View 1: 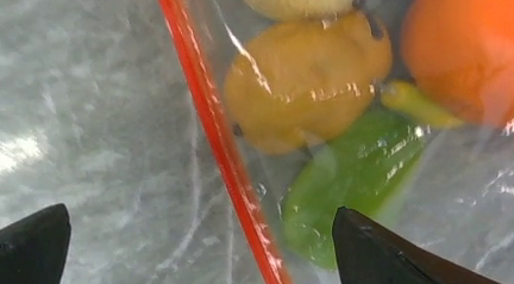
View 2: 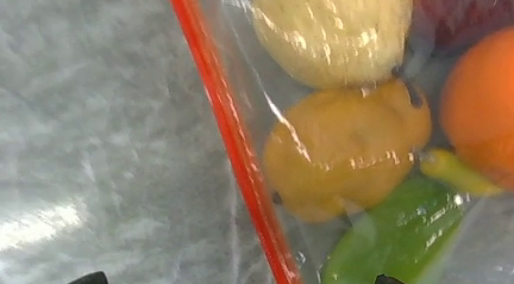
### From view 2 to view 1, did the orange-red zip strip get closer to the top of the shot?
Yes.

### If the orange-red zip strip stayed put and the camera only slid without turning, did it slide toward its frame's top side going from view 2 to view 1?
No.

